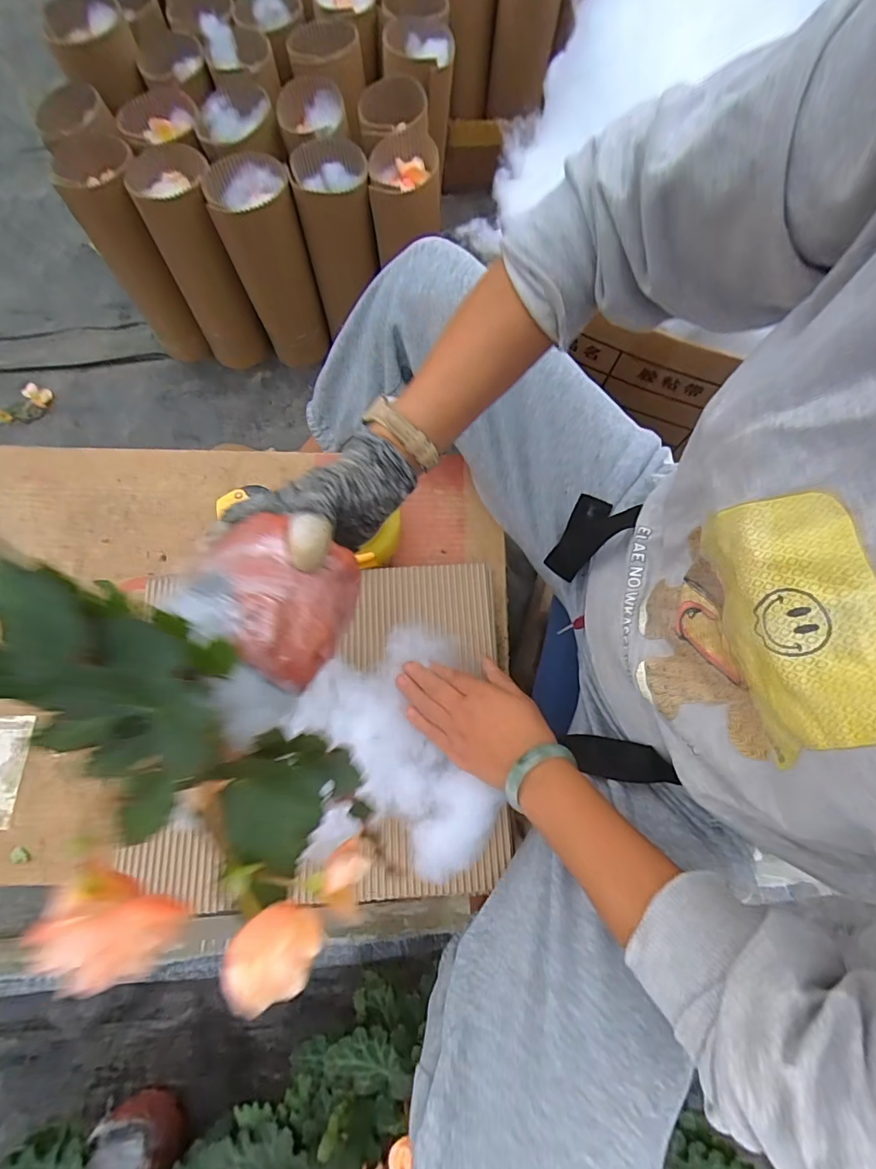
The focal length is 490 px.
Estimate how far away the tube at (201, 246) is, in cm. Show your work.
Opposite edges: (152, 147), (261, 365)
Actual size ≈ 34.4 cm
Apparent size = √((261 - 152)² + (365 - 147)²) = 244 px
Depth = focal length · actual size / apparent size = 490 · 34.4 / 244 = 69.1 cm
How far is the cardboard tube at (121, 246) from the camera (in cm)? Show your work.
Opposite edges: (87, 131), (178, 360)
Actual size ≈ 34.3 cm
Apparent size = √((178 - 87)² + (360 - 131)²) = 246 px
Depth = focal length · actual size / apparent size = 490 · 34.3 / 246 = 68.3 cm
